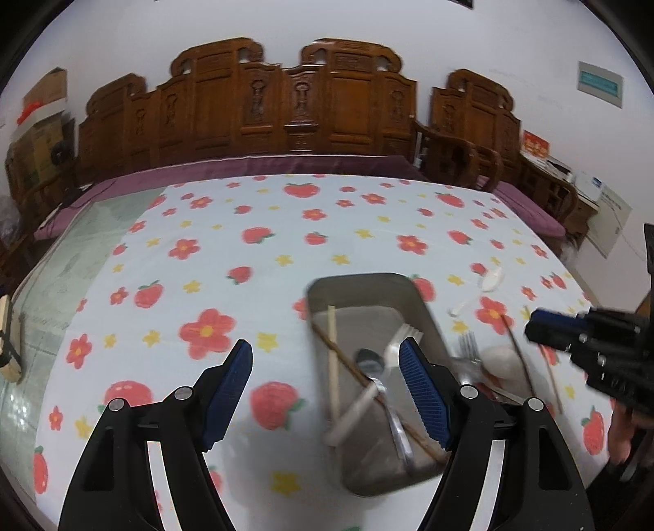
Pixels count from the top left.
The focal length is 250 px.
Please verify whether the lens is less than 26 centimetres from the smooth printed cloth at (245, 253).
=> no
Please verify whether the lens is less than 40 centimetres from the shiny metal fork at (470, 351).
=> yes
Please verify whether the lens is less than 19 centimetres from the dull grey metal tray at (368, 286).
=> no
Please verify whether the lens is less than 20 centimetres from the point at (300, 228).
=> no
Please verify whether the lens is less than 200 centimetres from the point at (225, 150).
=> yes
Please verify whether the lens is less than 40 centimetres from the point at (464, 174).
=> no
